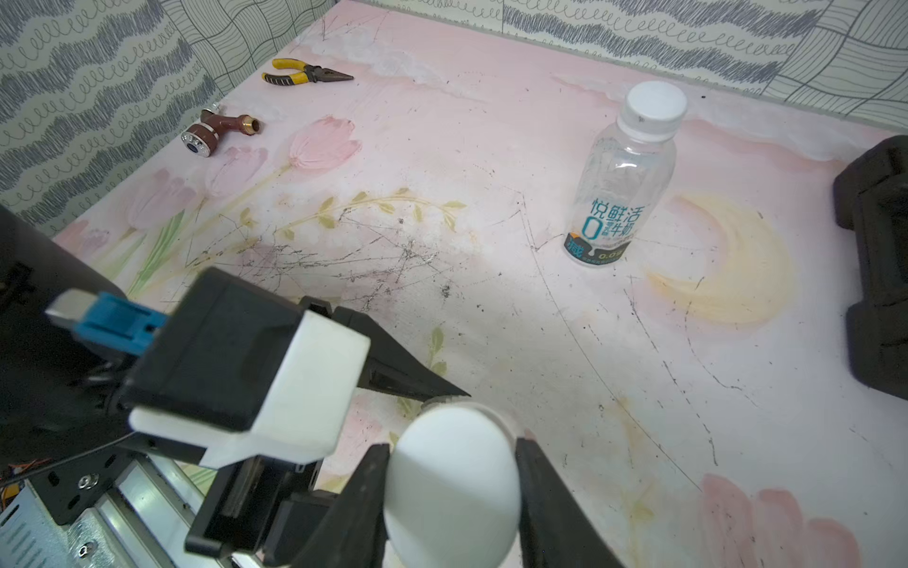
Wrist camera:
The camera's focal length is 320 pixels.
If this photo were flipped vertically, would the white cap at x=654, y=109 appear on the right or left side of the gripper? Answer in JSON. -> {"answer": "right"}
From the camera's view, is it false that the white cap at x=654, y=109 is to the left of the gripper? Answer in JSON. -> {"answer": "yes"}
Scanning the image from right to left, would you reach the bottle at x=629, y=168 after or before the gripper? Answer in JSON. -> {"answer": "before"}
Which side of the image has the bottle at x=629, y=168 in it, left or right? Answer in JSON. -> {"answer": "right"}
